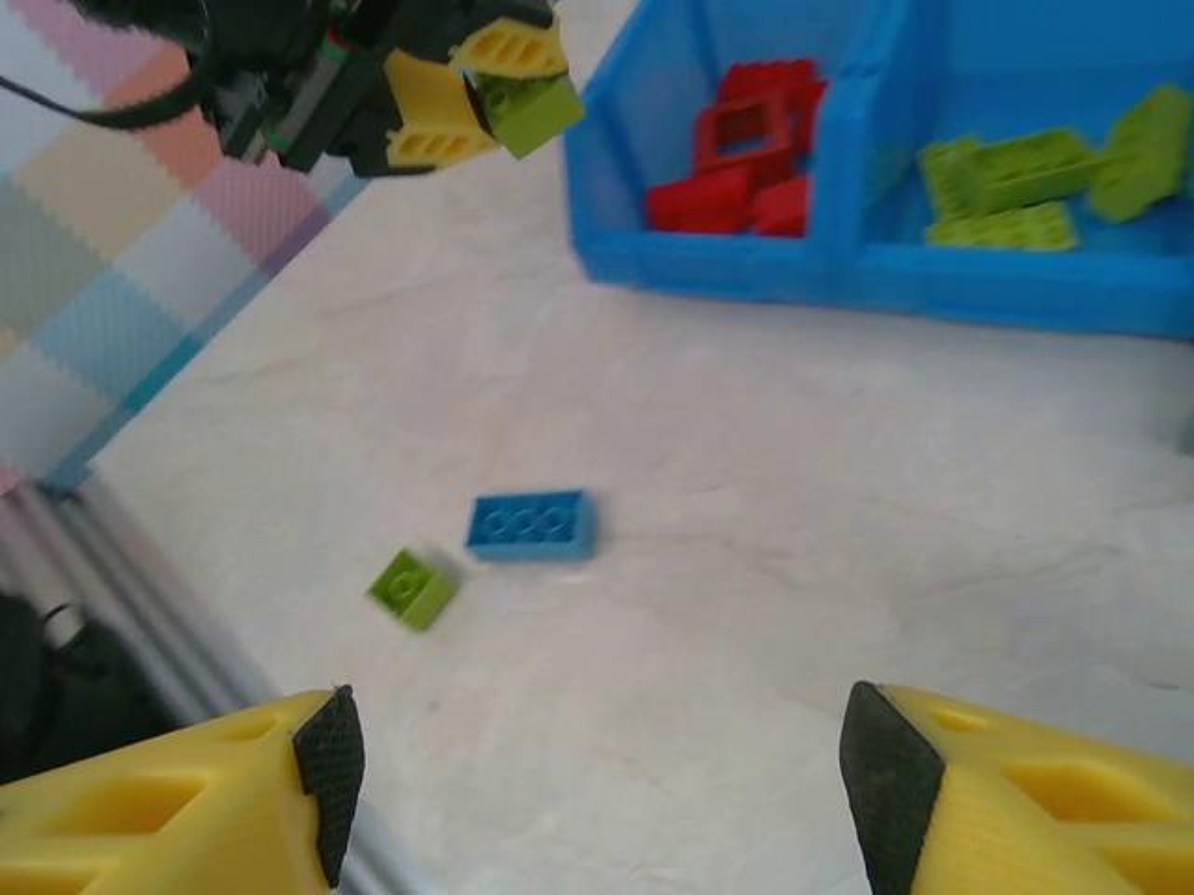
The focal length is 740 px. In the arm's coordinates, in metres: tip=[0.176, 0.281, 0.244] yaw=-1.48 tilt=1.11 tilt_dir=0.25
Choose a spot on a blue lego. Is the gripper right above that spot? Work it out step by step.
Blue lego: pixel (545, 526)
Going straight down, the gripper lands at: (794, 890)
Gap right in the image ≈ -0.095 m
Gap up in the image ≈ 0.162 m
Image right, in the arm's axes = (cos(yaw), sin(yaw)) = (cos(-1.48), sin(-1.48)) = (0.091, -0.996)
Image up, in the arm's axes = (-sin(yaw), cos(yaw)) = (0.996, 0.091)
Move = gap right · image right + gap up · image up = -0.095 · (0.091, -0.996) + 0.162 · (0.996, 0.091) = (0.153, 0.109) m
New position = tip + move = (0.176, 0.281) + (0.153, 0.109) = (0.329, 0.390) m
Distance to move = √(0.153² + 0.109²) = 0.188 m
Lined up (within 0.02 m)? 0.188 ≥ 0.02, so no
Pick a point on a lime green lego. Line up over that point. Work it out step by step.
Lime green lego: pixel (413, 588)
Going straight down, the gripper lands at: (794, 890)
Gap right in the image ≈ -0.169 m
Gap up in the image ≈ 0.140 m
Image right, in the arm's axes = (cos(yaw), sin(yaw)) = (cos(-1.48), sin(-1.48)) = (0.091, -0.996)
Image up, in the arm's axes = (-sin(yaw), cos(yaw)) = (0.996, 0.091)
Move = gap right · image right + gap up · image up = -0.169 · (0.091, -0.996) + 0.140 · (0.996, 0.091) = (0.124, 0.181) m
New position = tip + move = (0.176, 0.281) + (0.124, 0.181) = (0.300, 0.462) m
Distance to move = √(0.124² + 0.181²) = 0.219 m
Lined up already (within 0.02 m)? 0.219 ≥ 0.02, so no
